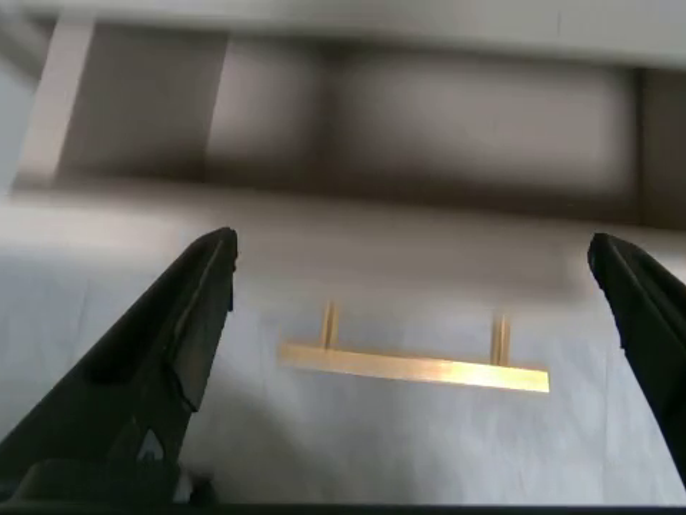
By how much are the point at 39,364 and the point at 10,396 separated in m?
0.061

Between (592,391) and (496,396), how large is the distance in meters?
0.134

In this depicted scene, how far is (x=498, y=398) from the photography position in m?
0.636

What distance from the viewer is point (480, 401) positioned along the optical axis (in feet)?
2.089

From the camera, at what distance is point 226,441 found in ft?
2.224

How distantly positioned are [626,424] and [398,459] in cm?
31.9

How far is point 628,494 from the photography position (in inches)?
23.17

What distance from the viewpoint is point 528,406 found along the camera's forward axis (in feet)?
2.059

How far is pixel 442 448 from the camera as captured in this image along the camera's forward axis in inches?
24.84

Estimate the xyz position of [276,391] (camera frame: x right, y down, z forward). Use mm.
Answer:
(-95, 193, 683)

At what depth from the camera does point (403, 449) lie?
0.638m

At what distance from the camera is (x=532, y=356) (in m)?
0.645

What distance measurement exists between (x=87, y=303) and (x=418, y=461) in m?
0.552

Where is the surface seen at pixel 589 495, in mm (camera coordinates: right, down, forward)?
(329, 319, 594)

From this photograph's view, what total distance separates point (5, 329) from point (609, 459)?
35.90 inches

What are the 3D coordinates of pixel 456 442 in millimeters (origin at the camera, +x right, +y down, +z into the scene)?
(156, 255, 630)

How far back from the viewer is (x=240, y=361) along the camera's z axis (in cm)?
70.1

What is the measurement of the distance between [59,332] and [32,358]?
0.178 ft
